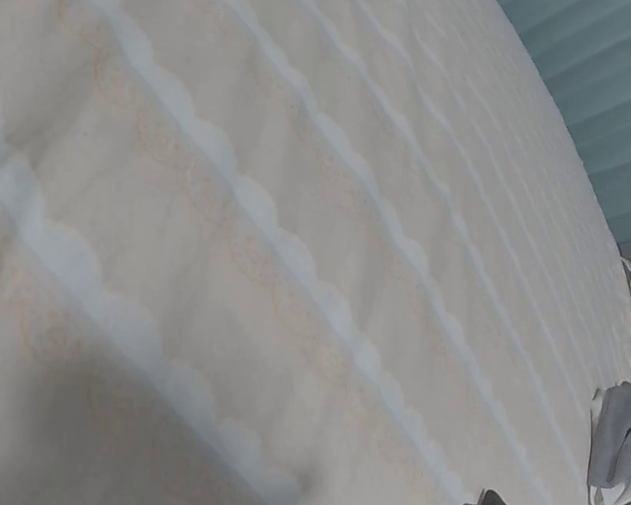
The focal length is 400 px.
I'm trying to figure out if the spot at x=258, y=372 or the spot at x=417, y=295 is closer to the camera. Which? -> The spot at x=258, y=372
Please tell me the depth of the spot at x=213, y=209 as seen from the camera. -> 15.1 cm
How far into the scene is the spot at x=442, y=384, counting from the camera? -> 22.4 cm
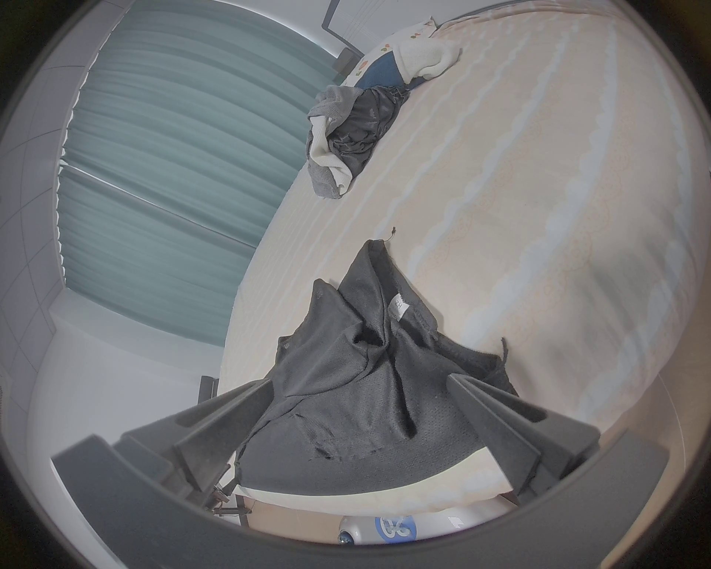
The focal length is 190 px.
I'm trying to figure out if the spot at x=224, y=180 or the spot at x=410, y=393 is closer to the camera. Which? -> The spot at x=410, y=393
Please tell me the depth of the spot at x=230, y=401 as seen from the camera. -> 6.1 cm
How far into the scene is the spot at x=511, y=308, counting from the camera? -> 9.0 cm
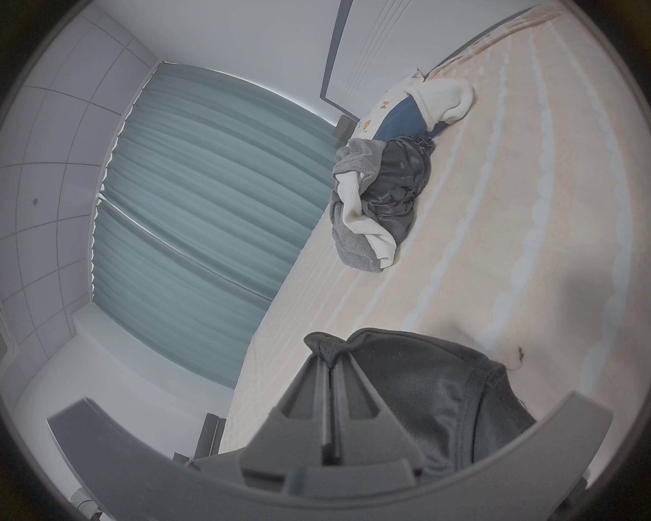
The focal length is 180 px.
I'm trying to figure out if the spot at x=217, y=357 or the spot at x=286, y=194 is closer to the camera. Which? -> The spot at x=286, y=194
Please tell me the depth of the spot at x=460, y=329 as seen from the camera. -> 11.4 cm
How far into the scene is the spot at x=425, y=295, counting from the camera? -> 16.6 cm
